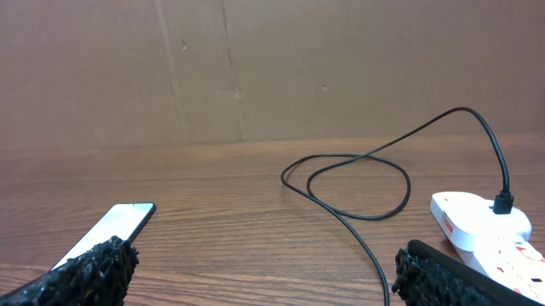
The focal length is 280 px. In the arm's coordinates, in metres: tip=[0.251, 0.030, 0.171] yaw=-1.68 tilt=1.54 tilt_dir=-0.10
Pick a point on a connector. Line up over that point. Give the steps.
Connector: at (504, 198)
Where the gripper would land: below the picture
Error right in the picture ~ 0.216 m
Error up in the picture ~ 0.149 m
Picture right, in the arm's axes = (cos(yaw), sin(yaw)) = (cos(-1.68), sin(-1.68)) = (-0.109, -0.994)
Picture up, in the arm's axes = (-sin(yaw), cos(yaw)) = (0.994, -0.109)
Move = error right * picture right + error up * picture up = 0.216 * (-0.109, -0.994) + 0.149 * (0.994, -0.109) = (0.125, -0.231) m
Goal = tip + move = (0.251, 0.030) + (0.125, -0.231) = (0.376, -0.201) m
Distance to move = sqrt(0.125**2 + (-0.231)**2) = 0.263 m
Lined up already (within 0.02 m)? 0.263 >= 0.02, so no
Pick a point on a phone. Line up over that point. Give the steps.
Phone: at (122, 223)
Where the gripper would land: below the picture
Error right in the picture ~ -0.239 m
Error up in the picture ~ 0.241 m
Picture right, in the arm's axes = (cos(yaw), sin(yaw)) = (cos(-1.68), sin(-1.68)) = (-0.109, -0.994)
Picture up, in the arm's axes = (-sin(yaw), cos(yaw)) = (0.994, -0.109)
Move = error right * picture right + error up * picture up = -0.239 * (-0.109, -0.994) + 0.241 * (0.994, -0.109) = (0.266, 0.211) m
Goal = tip + move = (0.251, 0.030) + (0.266, 0.211) = (0.517, 0.241) m
Distance to move = sqrt(0.266**2 + 0.211**2) = 0.340 m
Lined up already (within 0.02 m)? 0.340 >= 0.02, so no
